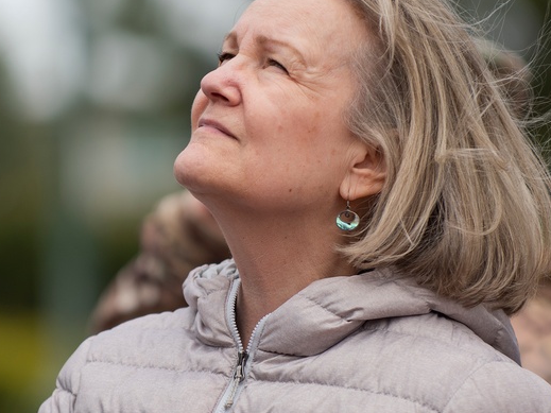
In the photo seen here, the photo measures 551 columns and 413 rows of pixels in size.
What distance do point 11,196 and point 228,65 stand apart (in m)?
18.5

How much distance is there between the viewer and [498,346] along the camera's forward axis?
2456 millimetres

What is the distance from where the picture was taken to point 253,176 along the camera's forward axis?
2399 mm

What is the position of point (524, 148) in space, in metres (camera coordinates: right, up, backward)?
(0.50, 0.12, -2.55)

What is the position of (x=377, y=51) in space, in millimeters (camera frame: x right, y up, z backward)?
(203, 308, -2538)

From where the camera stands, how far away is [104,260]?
14931 mm

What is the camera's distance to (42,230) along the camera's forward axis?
18232mm

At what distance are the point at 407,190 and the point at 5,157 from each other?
38558 millimetres

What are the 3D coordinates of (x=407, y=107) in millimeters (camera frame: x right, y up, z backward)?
(261, 196, -2526)

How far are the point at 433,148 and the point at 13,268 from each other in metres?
17.1

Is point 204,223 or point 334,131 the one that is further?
point 204,223

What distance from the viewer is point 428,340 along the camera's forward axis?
7.61 feet

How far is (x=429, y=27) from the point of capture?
2.54 meters

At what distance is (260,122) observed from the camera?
2.42 metres

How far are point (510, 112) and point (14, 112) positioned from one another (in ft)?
130

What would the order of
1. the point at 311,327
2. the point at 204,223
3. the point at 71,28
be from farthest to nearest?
the point at 71,28 → the point at 204,223 → the point at 311,327

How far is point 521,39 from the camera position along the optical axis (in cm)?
1245

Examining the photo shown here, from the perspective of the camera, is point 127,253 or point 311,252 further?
point 127,253

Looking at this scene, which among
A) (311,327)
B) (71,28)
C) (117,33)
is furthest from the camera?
(117,33)

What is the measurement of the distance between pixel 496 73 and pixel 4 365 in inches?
396

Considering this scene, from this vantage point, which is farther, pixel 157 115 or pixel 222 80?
pixel 157 115

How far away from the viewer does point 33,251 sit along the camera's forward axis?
1874 cm

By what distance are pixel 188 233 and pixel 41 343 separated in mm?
11633
